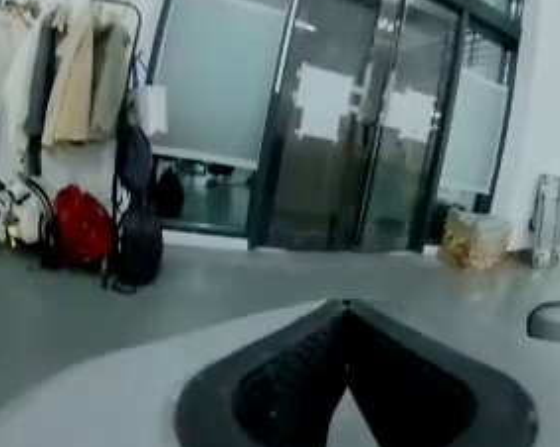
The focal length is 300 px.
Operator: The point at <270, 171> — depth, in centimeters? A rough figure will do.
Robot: Around 245 cm.
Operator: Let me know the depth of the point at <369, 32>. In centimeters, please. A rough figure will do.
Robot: Around 217 cm.
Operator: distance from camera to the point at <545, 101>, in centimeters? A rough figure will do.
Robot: Around 241 cm.
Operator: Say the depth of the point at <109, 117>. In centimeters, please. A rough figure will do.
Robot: Around 143 cm.
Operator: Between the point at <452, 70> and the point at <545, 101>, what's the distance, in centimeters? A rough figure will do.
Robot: Around 139 cm.
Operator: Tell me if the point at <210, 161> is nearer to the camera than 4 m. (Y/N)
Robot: Y.
